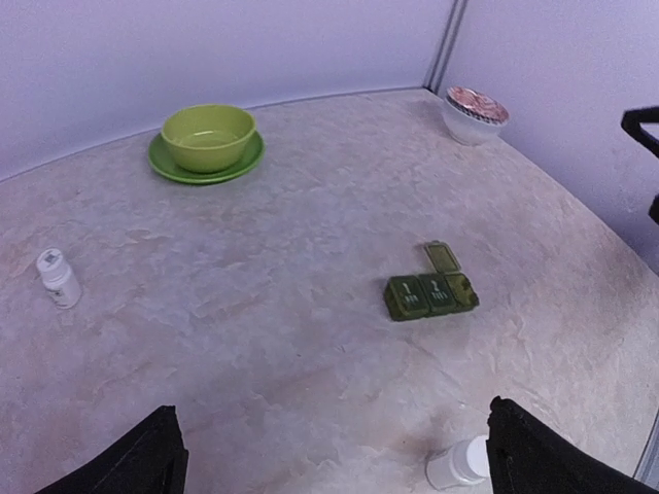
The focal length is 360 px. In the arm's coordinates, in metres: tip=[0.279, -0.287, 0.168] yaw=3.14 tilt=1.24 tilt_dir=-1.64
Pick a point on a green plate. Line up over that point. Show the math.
Green plate: at (163, 165)
Spot straight below the gripper: (293, 488)
Gap right in the image ≈ -0.175 m
Gap up in the image ≈ 0.317 m
Image right, in the arm's axes = (cos(yaw), sin(yaw)) = (cos(3.14), sin(3.14)) = (-1.000, 0.002)
Image up, in the arm's axes = (-sin(yaw), cos(yaw)) = (-0.002, -1.000)
Move = gap right × image right + gap up × image up = -0.175 × (-1.000, 0.002) + 0.317 × (-0.002, -1.000) = (0.174, -0.317) m
Target = tip + move = (0.279, -0.287) + (0.174, -0.317) = (0.453, -0.604) m
Distance to move = √(0.174² + (-0.317)²) = 0.362 m
Lined up before moving (within 0.02 m)? 0.362 ≥ 0.02, so no
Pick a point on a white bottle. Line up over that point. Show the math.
White bottle: at (63, 287)
Spot straight below the gripper: (293, 488)
Gap right in the image ≈ -0.204 m
Gap up in the image ≈ 0.121 m
Image right, in the arm's axes = (cos(yaw), sin(yaw)) = (cos(3.14), sin(3.14)) = (-1.000, 0.002)
Image up, in the arm's axes = (-sin(yaw), cos(yaw)) = (-0.002, -1.000)
Move = gap right × image right + gap up × image up = -0.204 × (-1.000, 0.002) + 0.121 × (-0.002, -1.000) = (0.204, -0.121) m
Target = tip + move = (0.279, -0.287) + (0.204, -0.121) = (0.483, -0.408) m
Distance to move = √(0.204² + (-0.121)²) = 0.237 m
Lined up before moving (within 0.02 m)? 0.237 ≥ 0.02, so no
